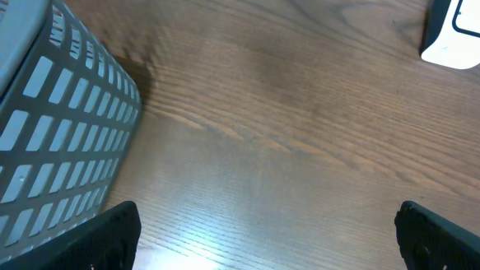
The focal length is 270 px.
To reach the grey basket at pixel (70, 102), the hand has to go left.
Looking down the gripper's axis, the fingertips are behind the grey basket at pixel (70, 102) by 12.1cm.
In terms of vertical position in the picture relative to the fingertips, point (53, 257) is further down.
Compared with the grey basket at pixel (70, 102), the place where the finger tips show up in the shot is lower.
